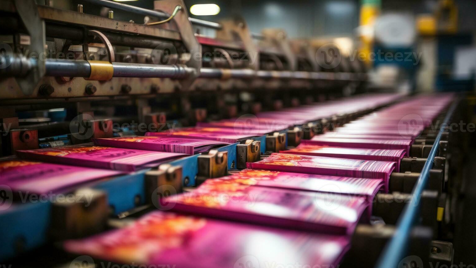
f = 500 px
(1) Seen from the camera, which is farther off, the spot at 235,159 or the glossy printed cover @ 275,208?
Solution: The spot at 235,159
(2) Seen from the camera, which is farther off, the metal clamp @ 79,215 or the spot at 144,192?
Solution: The spot at 144,192
(3) Seen from the camera, which is farther off, the spot at 115,202 or the spot at 16,88?
Solution: The spot at 16,88
(4) Based on this photo, what's the distance between the glossy printed cover @ 275,208 and the metal clamp @ 79,215, in centimeters? A rough figure will do.
Solution: 23 centimeters
(5) how far is the spot at 235,159 from the spot at 144,192 in real life
Report lengths in centimeters. A rough figure will do.
Solution: 27 centimeters
